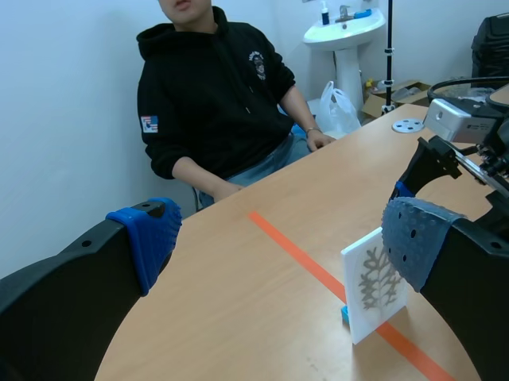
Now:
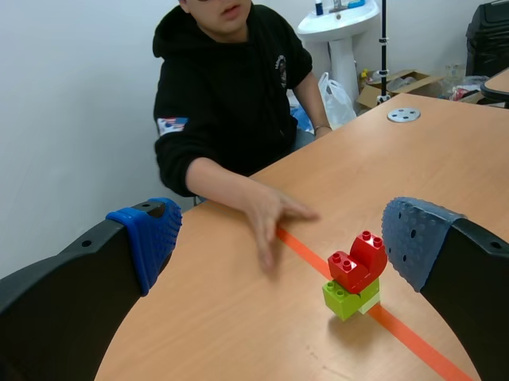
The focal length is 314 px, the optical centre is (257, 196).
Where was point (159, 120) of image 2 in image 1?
moved
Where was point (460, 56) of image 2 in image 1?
[466, 68]
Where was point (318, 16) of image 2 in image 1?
[324, 25]
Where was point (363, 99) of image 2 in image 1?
[367, 108]
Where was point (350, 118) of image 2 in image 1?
[354, 127]
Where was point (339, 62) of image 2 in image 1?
[345, 71]
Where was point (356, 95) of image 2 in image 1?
[361, 104]
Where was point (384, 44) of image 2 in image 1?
[389, 55]
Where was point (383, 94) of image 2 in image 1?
[388, 104]
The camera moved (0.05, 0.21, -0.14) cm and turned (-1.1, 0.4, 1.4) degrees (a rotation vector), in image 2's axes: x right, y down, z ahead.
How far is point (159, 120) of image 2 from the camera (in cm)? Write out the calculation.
In image 1: it moved, so can't triangulate
Depth by eye ≈ 71.9 cm
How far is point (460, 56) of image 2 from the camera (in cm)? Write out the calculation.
In image 1: (466, 68)
Lens distortion: small
With the camera's turn undone = (466, 68) rotated by (1.1, -0.4, -1.4) degrees = (461, 56)
Shift in x = 461 − 460 = 1 px, too small to triangulate
Depth by eye ≈ 244.6 cm
